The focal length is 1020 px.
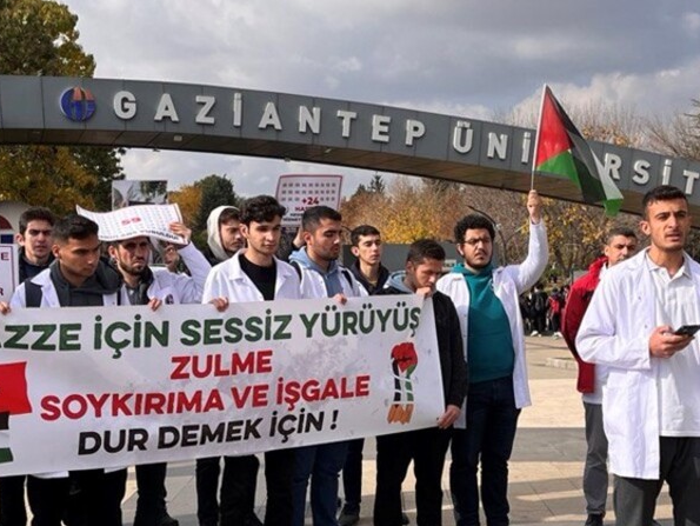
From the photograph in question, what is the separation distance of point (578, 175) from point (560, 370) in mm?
14683

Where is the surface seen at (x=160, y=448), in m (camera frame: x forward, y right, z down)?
(5.34, -0.96, 0.95)

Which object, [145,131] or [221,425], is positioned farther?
[145,131]

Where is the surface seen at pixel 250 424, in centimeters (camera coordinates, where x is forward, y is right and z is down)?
(549, -52, 85)

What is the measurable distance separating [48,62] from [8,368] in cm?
3292

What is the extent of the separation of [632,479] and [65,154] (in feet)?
120

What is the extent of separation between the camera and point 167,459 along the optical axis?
540cm

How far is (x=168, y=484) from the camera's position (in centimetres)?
872

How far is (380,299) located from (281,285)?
588mm

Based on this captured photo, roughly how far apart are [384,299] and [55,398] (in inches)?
72.5

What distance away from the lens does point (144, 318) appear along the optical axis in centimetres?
534

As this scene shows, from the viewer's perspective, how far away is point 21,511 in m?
6.34

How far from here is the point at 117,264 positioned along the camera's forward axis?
613 cm

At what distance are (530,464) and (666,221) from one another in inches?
214

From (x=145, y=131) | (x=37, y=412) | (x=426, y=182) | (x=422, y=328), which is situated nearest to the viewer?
(x=37, y=412)

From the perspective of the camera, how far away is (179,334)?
17.7ft

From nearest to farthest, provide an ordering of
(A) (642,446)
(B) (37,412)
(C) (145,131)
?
(A) (642,446)
(B) (37,412)
(C) (145,131)

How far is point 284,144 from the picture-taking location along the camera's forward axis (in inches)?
944

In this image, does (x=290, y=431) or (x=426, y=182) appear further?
(x=426, y=182)

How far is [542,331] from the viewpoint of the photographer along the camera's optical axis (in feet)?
122

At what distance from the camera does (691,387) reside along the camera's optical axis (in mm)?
4288

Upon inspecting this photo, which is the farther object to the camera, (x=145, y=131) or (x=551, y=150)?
(x=145, y=131)

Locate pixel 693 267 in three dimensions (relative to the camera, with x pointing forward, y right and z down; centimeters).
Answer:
(442, 152, 2)
